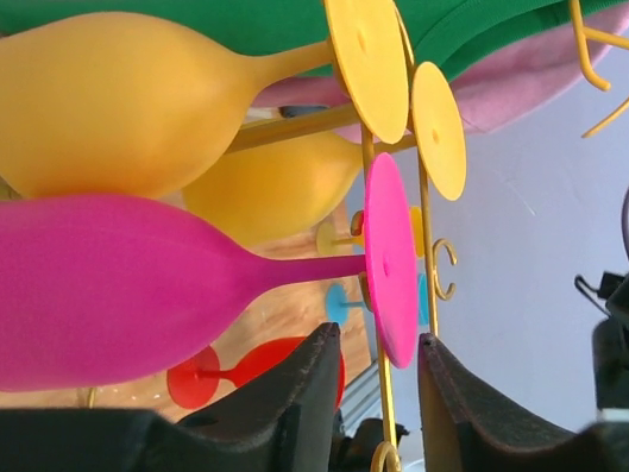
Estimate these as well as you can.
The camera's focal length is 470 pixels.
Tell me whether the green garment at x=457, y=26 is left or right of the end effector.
right

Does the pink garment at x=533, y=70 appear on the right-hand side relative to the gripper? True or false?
true

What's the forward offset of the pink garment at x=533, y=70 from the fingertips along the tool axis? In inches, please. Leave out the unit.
11.1

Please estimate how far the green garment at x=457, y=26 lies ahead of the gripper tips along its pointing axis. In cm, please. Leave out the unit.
26.2

